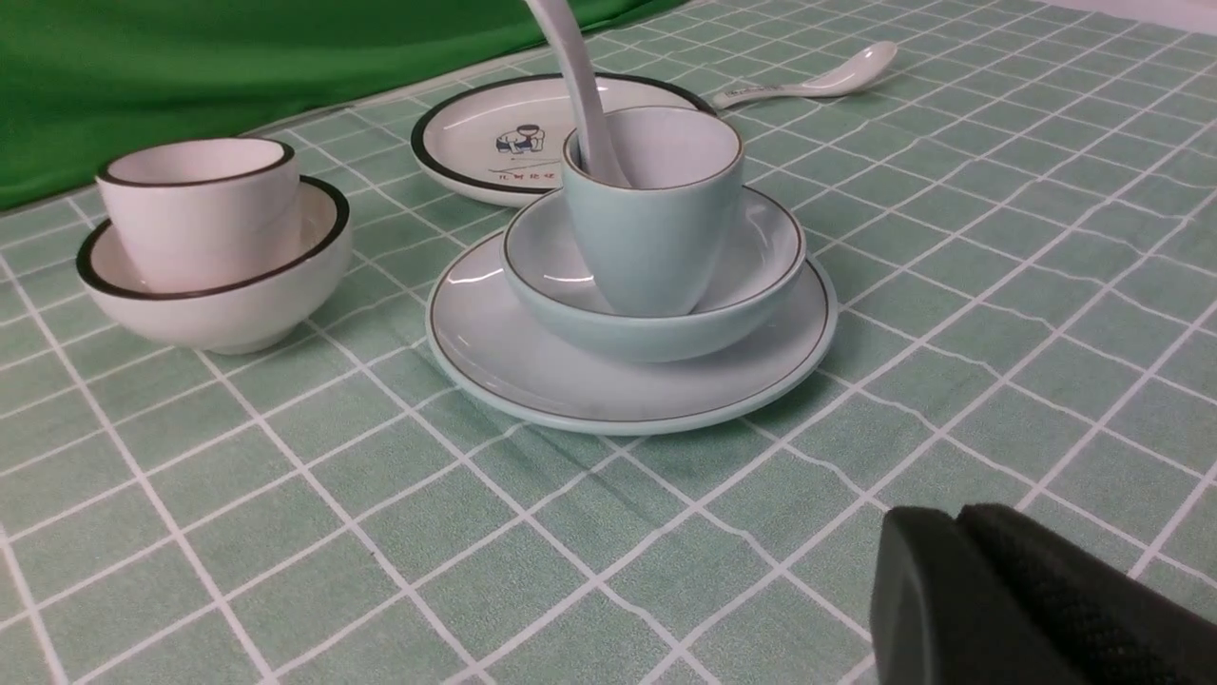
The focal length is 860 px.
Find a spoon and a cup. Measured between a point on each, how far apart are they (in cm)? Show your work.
Spoon: pixel (851, 77), depth ≈ 60.9 cm
Cup: pixel (652, 226), depth ≈ 32.7 cm
Offset in the image plane ≈ 21.3 cm
Depth offset = 60.9 - 32.7 = 28.2 cm
Straight-line distance = sqrt(offset in the image plane^2 + depth offset^2) = sqrt(21.3^2 + 28.2^2) = 35.3 cm
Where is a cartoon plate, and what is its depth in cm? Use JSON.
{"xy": [488, 136], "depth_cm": 56.2}
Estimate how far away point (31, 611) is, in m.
0.28
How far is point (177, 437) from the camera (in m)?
0.35
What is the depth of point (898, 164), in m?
0.53
